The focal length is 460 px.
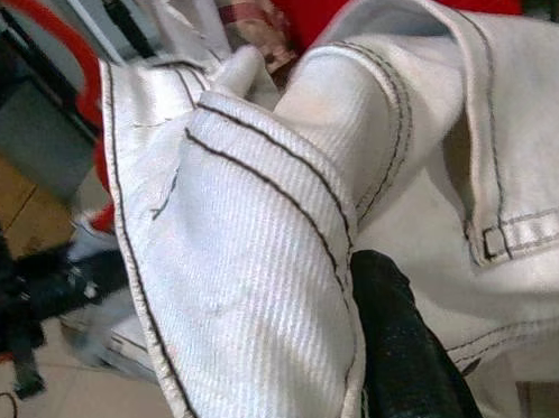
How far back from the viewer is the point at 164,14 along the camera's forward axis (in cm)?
71.4

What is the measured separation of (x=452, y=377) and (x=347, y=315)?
0.052ft

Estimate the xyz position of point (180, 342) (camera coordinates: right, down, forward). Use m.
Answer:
(-0.014, 0.020, 0.066)

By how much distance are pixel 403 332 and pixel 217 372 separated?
26 mm

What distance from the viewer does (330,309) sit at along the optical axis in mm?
63

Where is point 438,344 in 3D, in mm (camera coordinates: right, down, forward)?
(22, 19, 63)

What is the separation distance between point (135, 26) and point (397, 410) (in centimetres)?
73.2

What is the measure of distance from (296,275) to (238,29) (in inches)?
19.44

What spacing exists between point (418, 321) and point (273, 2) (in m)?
0.54

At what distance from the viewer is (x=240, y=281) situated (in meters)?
0.07

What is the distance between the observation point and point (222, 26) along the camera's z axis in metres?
0.52

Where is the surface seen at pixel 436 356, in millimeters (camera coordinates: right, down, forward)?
(21, 20, 60)

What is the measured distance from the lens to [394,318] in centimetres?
6.4

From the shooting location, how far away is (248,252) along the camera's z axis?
6.4 centimetres

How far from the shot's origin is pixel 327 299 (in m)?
0.06

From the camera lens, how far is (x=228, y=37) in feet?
1.73

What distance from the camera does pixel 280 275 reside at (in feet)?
0.21

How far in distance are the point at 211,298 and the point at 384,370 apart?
1.03 inches
